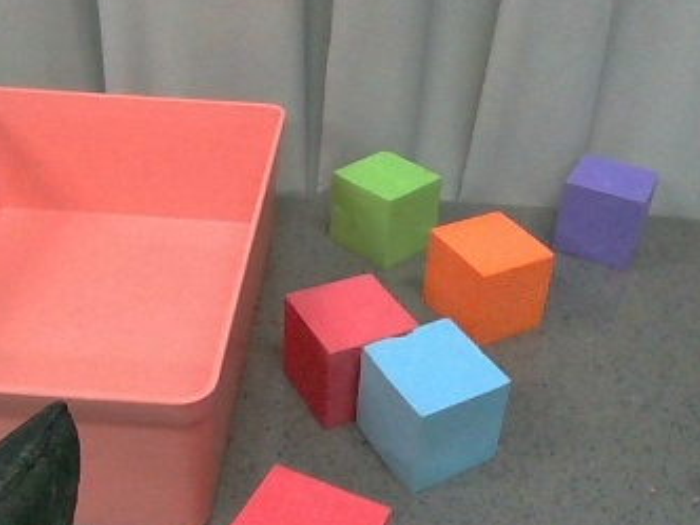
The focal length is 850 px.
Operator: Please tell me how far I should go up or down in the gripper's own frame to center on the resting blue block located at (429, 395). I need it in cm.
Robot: down: 19.6 cm
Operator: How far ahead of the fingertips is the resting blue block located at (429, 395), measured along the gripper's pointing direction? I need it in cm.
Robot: 26.3 cm
